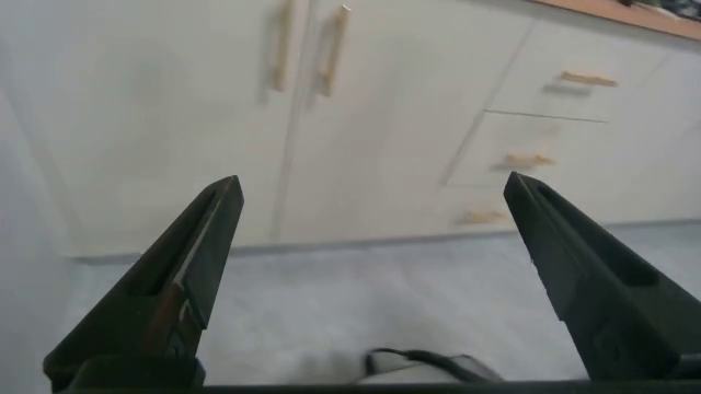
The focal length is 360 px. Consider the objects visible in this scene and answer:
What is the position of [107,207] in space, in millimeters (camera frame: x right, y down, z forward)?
(-461, 14, 680)

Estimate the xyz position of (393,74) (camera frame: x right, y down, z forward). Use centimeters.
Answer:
(8.0, -22.2, 63.3)

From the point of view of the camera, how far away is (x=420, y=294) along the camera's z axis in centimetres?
104.3

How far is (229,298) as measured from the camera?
892 mm

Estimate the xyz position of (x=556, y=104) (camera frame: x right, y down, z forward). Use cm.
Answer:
(47.1, -21.7, 80.3)

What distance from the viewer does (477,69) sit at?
67.1cm

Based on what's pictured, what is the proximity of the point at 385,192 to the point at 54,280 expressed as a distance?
27.35 inches

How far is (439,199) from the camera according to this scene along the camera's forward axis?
952mm

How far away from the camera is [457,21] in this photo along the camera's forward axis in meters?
0.588

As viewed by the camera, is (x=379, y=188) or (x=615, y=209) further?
(x=615, y=209)

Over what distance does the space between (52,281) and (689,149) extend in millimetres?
1715

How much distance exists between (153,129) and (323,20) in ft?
1.077

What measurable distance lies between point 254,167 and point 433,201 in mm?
483

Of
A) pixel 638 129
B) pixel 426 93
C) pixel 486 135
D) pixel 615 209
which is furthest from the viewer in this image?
pixel 615 209

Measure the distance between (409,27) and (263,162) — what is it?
14.12 inches

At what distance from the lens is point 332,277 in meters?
1.009

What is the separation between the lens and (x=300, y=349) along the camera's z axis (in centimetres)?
85.5

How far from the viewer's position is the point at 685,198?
138.8cm

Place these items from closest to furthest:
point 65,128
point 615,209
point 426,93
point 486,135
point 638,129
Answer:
point 65,128
point 426,93
point 486,135
point 638,129
point 615,209

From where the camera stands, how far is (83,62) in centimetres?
49.1

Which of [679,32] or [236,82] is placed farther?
[679,32]

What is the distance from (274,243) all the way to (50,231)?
0.444 m

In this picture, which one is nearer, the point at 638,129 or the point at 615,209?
the point at 638,129
